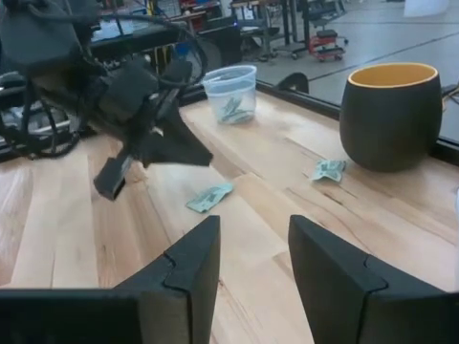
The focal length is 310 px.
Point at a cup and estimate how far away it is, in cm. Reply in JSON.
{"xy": [391, 114], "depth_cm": 31.1}
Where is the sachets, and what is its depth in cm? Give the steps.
Pixel: (209, 197)
Edges: (190, 209), (232, 187)
Size in pixels = √((232 − 190)² + (209 − 187)²) = 47 px
Actual size ≈ 6.1 cm
Depth = focal length × actual size ÷ size in pixels = 310 × 6.1 ÷ 47 = 40.2 cm
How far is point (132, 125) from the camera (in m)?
0.329
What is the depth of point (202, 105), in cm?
72.2
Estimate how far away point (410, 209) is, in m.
0.306
